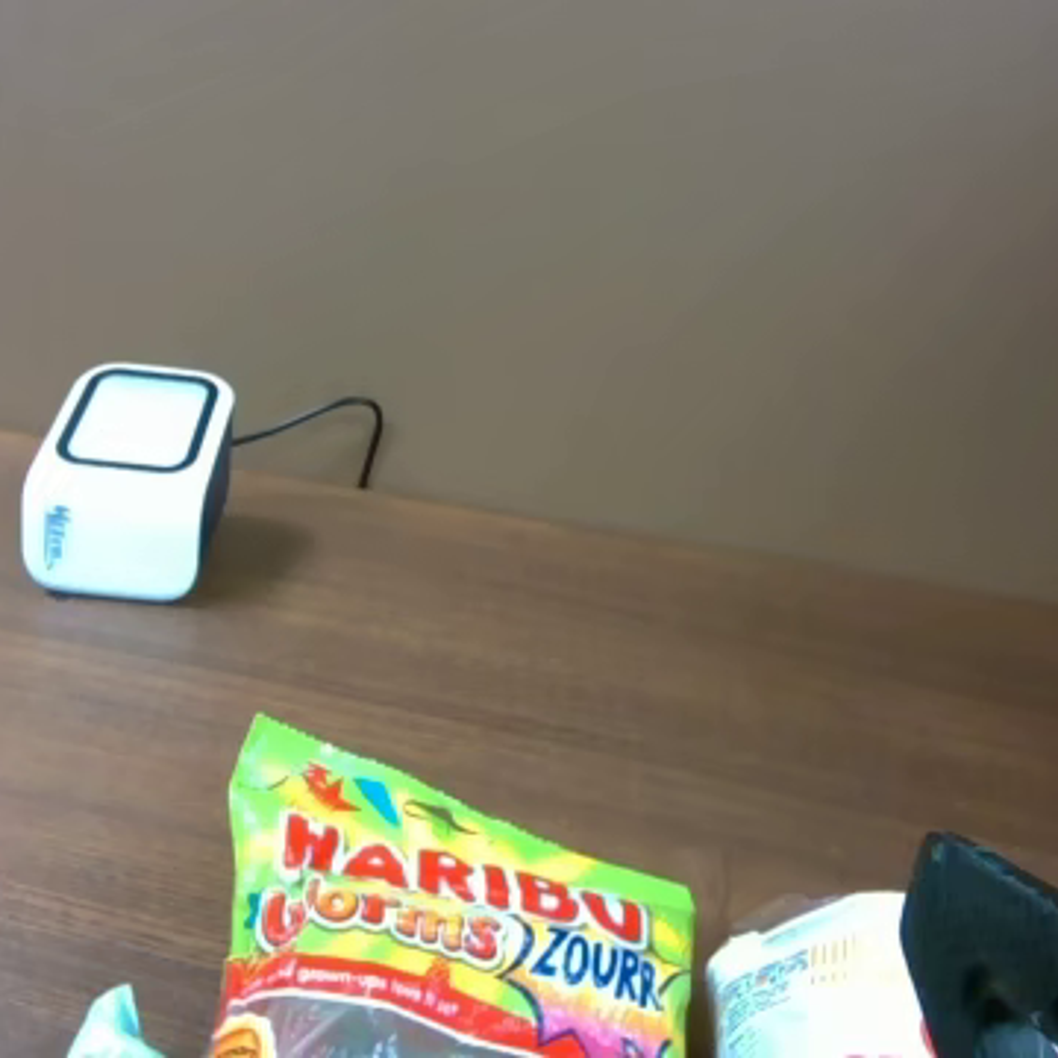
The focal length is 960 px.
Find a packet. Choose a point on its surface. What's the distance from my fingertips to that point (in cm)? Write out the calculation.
Where the fingertips would meet: at (444, 876), depth ≈ 9.5 cm
Packet: at (439, 938), depth ≈ 23.9 cm
Ahead = object depth − fingertip depth = 23.9 − 9.5 = 14.4 cm
Right of the fingertips ≈ -0.2 cm
Down from the fingertips ≈ 6.9 cm
Distance = √(ahead² + right² + down²) = √(14.4² + (-0.2)² + 6.9²) = 16.0 cm
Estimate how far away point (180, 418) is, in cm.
51.5
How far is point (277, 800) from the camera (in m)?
0.265
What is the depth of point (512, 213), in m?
0.562
